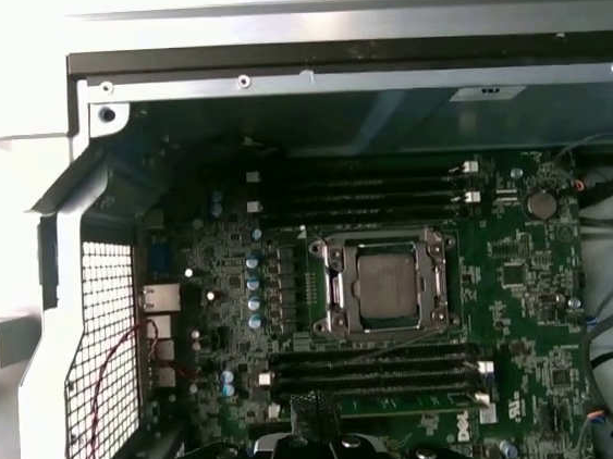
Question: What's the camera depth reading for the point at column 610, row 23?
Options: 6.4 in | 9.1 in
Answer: 6.4 in

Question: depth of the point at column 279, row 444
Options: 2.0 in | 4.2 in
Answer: 4.2 in

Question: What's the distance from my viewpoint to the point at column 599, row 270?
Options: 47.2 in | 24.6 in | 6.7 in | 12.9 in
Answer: 12.9 in

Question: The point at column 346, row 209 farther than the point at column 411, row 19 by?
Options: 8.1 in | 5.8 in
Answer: 5.8 in

